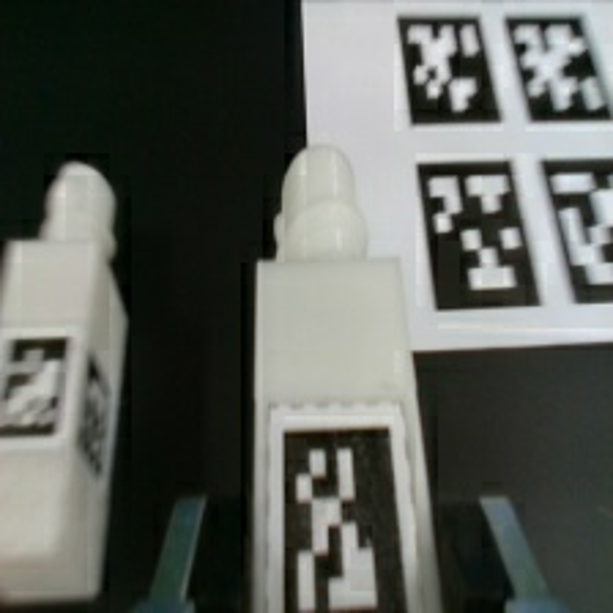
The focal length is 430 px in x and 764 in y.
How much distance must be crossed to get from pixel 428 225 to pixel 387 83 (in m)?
0.055

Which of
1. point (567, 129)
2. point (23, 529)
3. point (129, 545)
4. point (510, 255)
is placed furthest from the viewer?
point (567, 129)

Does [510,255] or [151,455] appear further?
[510,255]

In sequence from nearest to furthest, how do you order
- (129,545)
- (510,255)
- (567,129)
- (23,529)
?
(23,529) → (129,545) → (510,255) → (567,129)

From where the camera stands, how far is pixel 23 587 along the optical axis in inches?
5.45

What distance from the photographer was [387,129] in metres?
0.220

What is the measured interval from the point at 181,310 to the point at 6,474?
7.1 centimetres

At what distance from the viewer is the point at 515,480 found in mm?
167

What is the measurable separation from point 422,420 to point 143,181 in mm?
140

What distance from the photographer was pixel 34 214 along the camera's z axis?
0.195 metres

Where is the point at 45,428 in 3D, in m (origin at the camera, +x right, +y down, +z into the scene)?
(-0.082, 0.022, 0.134)

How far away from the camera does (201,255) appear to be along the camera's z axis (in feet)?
0.631

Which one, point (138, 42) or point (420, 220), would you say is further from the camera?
point (138, 42)

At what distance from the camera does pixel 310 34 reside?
240mm

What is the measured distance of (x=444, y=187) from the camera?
0.689 ft

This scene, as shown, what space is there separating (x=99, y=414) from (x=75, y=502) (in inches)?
0.91

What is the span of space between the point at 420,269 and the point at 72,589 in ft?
0.496

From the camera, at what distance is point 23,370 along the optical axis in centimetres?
13.9

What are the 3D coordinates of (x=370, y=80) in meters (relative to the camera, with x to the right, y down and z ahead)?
(0.032, -0.066, 0.231)

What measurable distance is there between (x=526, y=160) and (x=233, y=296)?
150mm

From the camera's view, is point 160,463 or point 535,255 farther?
point 535,255

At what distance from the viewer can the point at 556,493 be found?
0.543 feet

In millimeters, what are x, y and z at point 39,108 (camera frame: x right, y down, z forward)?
(-135, -54, 215)
